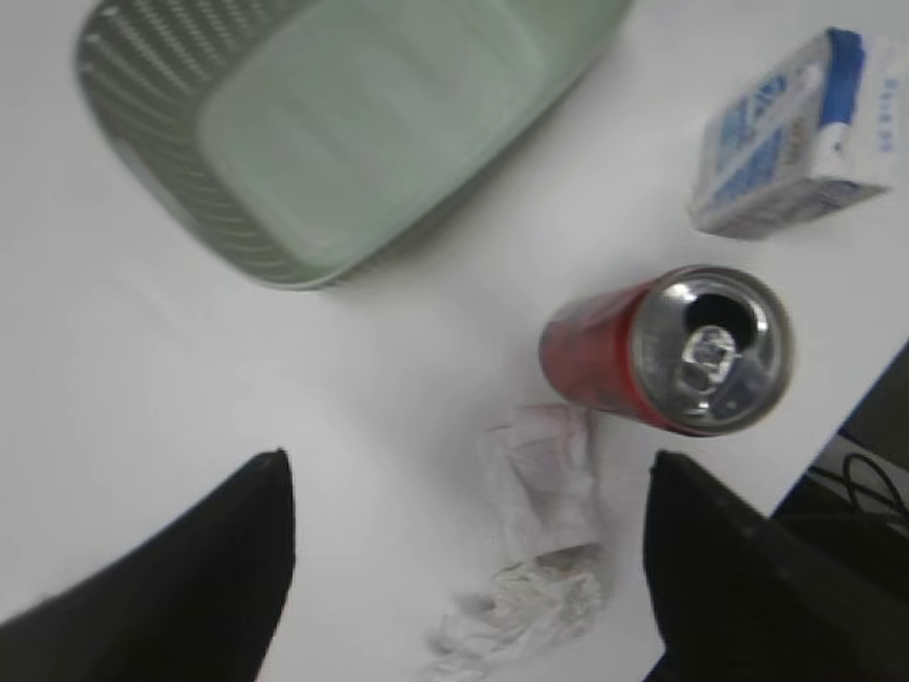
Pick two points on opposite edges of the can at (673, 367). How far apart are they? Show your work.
True size: about 5.0 cm
Opposite edges: (645, 283), (696, 435)
Size in the image = sqrt((696 - 645)^2 + (435 - 283)^2) = 160 px
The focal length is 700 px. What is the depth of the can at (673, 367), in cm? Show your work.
Depth = focal length * true size / size in the image = 700 * 5.0 / 160 = 21.9 cm
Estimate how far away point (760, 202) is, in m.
0.313
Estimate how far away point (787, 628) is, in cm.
7.3
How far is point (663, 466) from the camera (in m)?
0.112
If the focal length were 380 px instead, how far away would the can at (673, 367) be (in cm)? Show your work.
Depth = focal length * true size / size in the image = 380 * 5.0 / 160 = 11.9 cm
